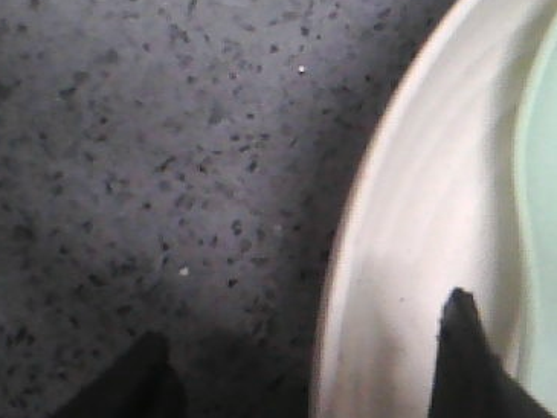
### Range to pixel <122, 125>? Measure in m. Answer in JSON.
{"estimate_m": 0.136}

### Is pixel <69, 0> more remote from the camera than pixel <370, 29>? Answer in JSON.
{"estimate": false}

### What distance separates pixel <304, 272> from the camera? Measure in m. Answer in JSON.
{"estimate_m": 0.148}

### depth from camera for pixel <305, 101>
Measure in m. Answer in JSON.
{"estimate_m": 0.152}

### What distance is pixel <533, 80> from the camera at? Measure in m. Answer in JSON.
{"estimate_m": 0.154}

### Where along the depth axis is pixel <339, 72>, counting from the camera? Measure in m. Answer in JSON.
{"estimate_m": 0.156}

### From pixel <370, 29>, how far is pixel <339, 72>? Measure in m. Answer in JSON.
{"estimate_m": 0.013}

